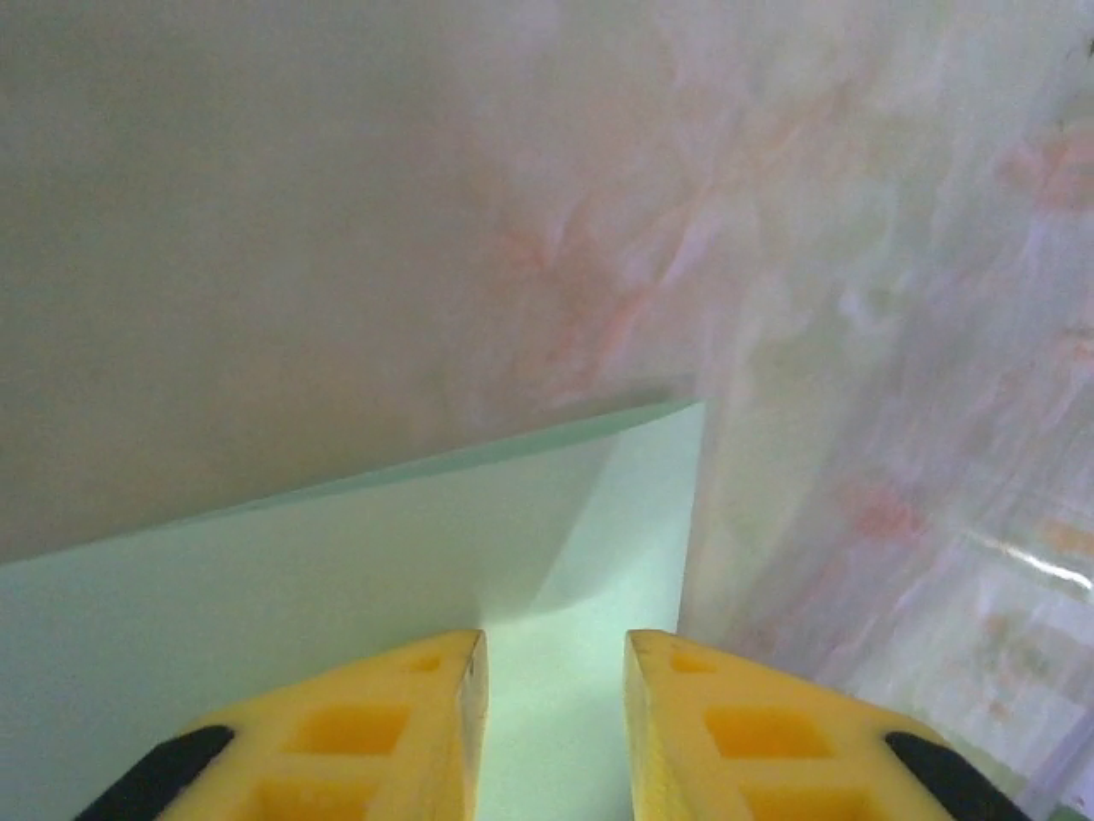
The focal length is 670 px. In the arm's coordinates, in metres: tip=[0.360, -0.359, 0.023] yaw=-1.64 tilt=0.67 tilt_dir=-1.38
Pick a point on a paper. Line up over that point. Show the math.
Paper: pixel (544, 539)
Going straight down, the gripper lands at: (522, 593)
Offset right in the image ≈ 0.003 m
Offset up in the image ≈ 0.008 m
Image right, in the arm's axes = (cos(yaw), sin(yaw)) = (cos(-1.64), sin(-1.64)) = (-0.069, -0.998)
Image up, in the arm's axes = (-sin(yaw), cos(yaw)) = (0.998, -0.069)
Move = offset right * image right + offset up * image up = 0.003 * (-0.069, -0.998) + 0.008 * (0.998, -0.069) = (0.008, -0.004) m
Target = tip + move = (0.360, -0.359) + (0.008, -0.004) = (0.368, -0.363) m
Distance to move = sqrt(0.008^2 + (-0.004)^2) = 0.009 m
Lined up before moving (within 0.02 m)? 0.009 < 0.02, so yes
